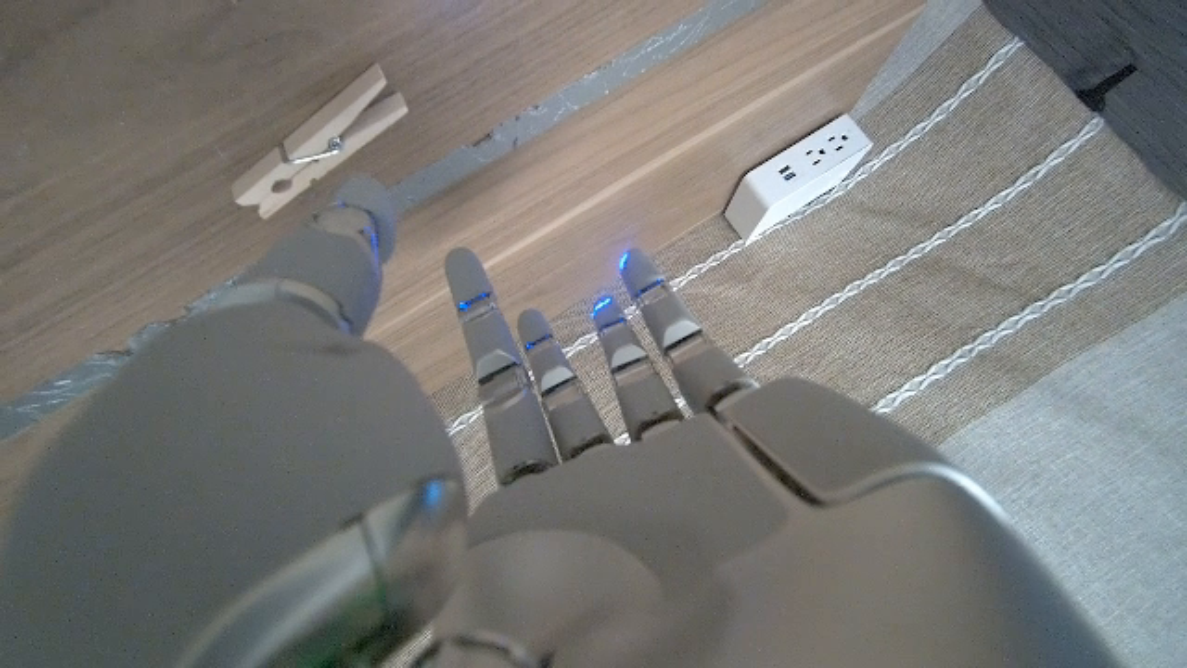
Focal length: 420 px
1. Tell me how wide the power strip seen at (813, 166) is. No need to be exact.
6 cm
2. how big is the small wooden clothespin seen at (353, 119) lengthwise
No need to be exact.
6 cm
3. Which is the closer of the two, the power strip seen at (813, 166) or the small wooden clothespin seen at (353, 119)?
The small wooden clothespin
